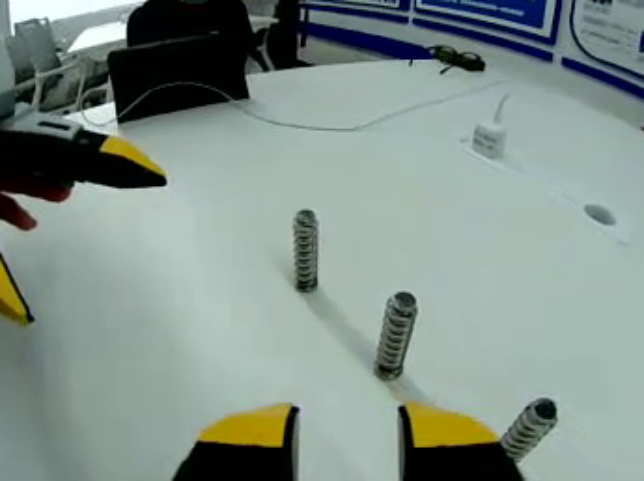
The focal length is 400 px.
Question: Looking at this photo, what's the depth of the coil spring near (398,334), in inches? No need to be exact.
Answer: roughly 7 in

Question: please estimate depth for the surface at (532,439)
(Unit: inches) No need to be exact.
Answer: roughly 5 in

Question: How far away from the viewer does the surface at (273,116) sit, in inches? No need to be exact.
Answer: roughly 22 in

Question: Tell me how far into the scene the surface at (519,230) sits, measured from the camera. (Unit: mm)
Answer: roughly 328 mm

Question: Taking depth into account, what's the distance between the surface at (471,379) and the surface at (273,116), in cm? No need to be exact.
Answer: roughly 46 cm

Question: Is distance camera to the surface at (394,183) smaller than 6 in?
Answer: no

